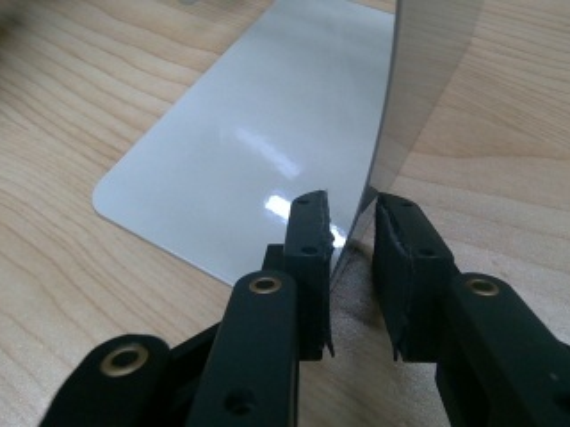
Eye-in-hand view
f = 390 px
Give me the depth of the surface at <89, 157>.
Approx. 0.142 metres.
Give me the depth of the surface at <569, 155>.
Approx. 0.122 metres.
Give me the depth of the surface at <382, 251>.
Approx. 0.088 metres.
Give me the depth of the surface at <282, 166>.
Approx. 0.131 metres.
Give me the depth of the surface at <228, 265>.
Approx. 0.115 metres.
Give me the depth of the surface at <111, 330>.
Approx. 0.109 metres.
is the camera less than 0.32 metres away from the surface at <529, 68>
Yes.
